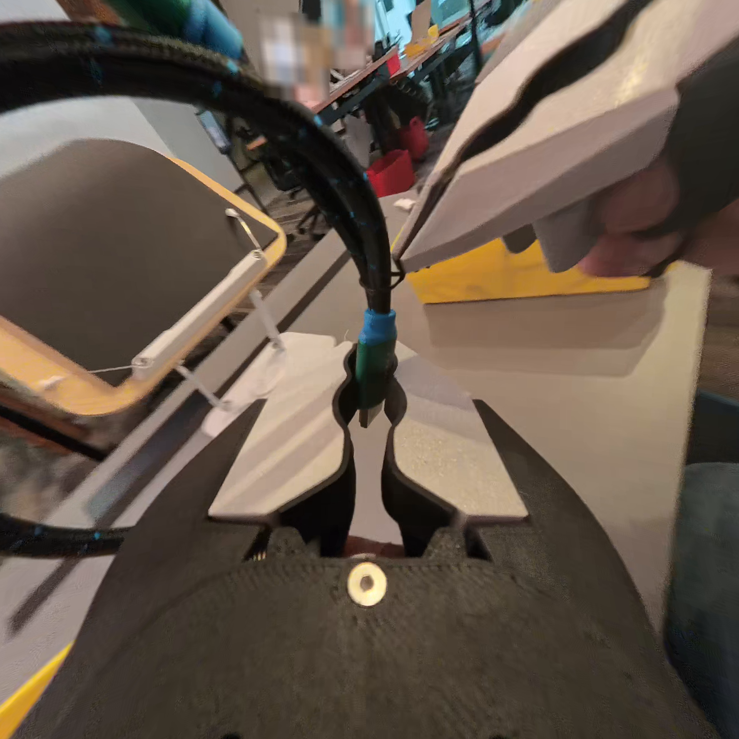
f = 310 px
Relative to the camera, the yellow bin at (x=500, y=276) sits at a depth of 15.2 inches.
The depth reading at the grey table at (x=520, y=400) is 12.5 inches.
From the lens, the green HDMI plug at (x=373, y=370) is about 4.1 inches away.
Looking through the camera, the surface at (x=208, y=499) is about 2.6 inches away.
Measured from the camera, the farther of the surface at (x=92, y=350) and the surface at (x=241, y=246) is the surface at (x=241, y=246).
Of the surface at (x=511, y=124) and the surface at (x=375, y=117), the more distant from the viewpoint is the surface at (x=375, y=117).
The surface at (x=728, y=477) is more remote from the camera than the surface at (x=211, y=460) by 7.1 inches.
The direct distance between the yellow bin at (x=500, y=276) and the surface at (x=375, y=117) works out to 130.1 inches.
